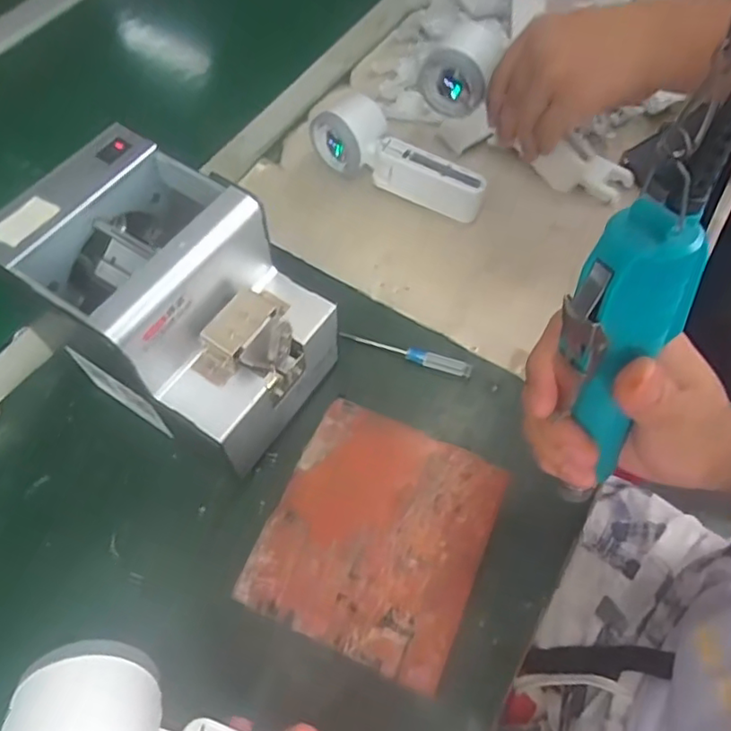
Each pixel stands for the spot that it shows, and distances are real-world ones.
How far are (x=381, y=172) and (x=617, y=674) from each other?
478mm

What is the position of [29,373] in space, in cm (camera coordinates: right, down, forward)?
(-25.7, 0.6, 45.5)

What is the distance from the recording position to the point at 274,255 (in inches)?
20.87

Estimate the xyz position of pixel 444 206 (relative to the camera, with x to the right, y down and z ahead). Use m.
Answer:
(0.072, -0.145, 0.541)

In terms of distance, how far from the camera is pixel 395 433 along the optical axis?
15.92 inches

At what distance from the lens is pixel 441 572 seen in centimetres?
35.9

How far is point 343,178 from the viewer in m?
0.57

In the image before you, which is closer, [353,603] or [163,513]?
[353,603]

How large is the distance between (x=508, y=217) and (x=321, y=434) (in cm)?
27.1

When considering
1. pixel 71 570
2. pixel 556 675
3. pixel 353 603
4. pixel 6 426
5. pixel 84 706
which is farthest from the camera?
pixel 556 675

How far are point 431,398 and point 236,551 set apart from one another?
0.607ft

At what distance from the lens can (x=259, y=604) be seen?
1.136 ft

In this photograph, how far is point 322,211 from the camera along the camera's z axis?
1.813 feet

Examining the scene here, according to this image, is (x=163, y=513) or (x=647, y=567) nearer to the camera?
(x=163, y=513)

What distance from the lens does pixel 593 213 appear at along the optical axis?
54.4cm

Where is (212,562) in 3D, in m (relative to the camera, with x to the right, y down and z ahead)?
(-0.105, 0.135, 0.404)

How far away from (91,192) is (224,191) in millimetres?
83

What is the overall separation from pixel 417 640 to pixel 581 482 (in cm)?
13.4

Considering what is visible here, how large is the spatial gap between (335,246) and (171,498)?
255 mm

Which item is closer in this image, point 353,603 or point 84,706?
point 84,706

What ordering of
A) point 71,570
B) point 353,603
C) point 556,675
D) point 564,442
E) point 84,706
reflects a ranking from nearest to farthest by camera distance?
point 84,706 → point 564,442 → point 353,603 → point 71,570 → point 556,675

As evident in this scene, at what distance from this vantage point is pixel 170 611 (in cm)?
38.6

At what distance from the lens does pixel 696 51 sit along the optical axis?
38.9cm
